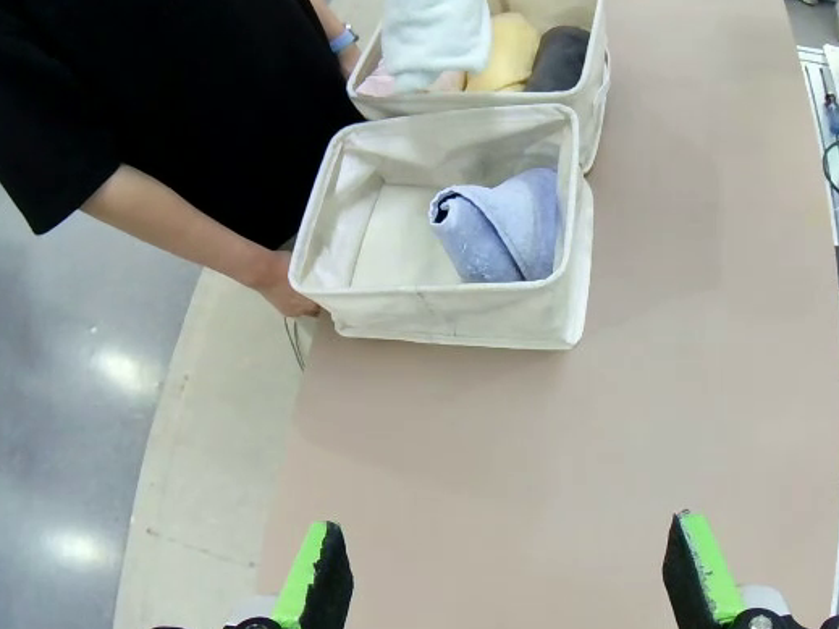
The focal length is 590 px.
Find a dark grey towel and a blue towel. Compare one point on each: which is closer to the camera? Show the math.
Dark grey towel: at (564, 44), depth ≈ 64.2 cm
Blue towel: at (497, 232), depth ≈ 49.9 cm
Comparison: 49.9 < 64.2
Answer: blue towel
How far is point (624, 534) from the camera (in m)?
0.540
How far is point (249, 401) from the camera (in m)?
1.646
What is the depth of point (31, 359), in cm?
193.9
